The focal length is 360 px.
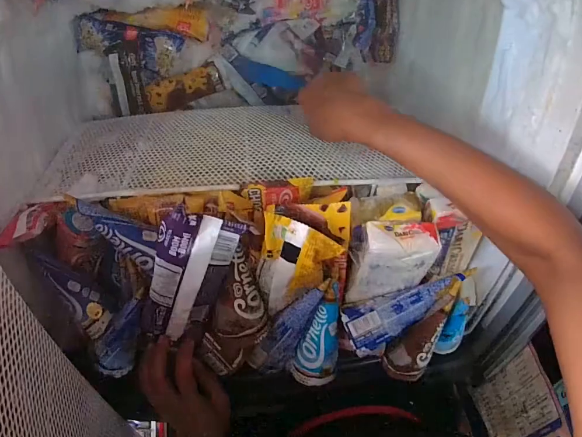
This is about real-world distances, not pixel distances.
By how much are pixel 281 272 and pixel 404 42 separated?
1.435 ft

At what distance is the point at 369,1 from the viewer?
49.5 cm

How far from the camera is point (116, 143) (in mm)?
408

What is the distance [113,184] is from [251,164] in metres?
0.148

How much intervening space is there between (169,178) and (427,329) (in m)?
0.307

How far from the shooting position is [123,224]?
0.297m

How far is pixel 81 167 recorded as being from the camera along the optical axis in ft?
1.185

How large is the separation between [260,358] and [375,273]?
15.8 cm

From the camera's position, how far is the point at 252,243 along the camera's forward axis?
307 millimetres

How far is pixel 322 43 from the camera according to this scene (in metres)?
0.637

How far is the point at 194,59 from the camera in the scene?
0.547m

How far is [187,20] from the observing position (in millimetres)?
477

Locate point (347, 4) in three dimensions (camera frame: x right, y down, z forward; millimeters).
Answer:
(104, -369, 539)

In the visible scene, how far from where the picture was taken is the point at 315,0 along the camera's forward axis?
53.3cm

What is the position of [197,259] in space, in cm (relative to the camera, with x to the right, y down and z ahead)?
(-7.2, 3.2, 27.1)

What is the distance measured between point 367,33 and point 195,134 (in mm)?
320

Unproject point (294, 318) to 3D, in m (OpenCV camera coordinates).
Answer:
(0.004, 0.098, 0.345)
